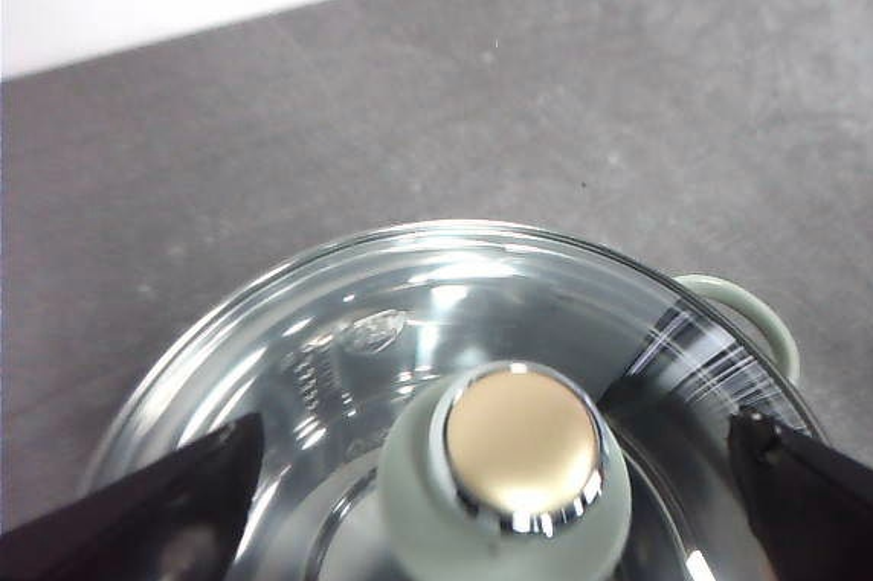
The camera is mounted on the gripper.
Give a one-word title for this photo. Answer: Cookware
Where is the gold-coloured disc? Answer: On top of the pale green knob
Exercise: find the lateral displacement from the fingertips to the knob at <518, 497>. I need it in mm. Answer: Best guess: 5 millimeters right.
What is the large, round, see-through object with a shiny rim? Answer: It is a glass lid.
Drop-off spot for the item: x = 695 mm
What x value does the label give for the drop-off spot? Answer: The label gives an x value of 695 mm.
How far should you strafe to line up with the lid at <368, 339>? I need it in mm. Answer: 53 millimeters left to line up with the lid at <368, 339>.
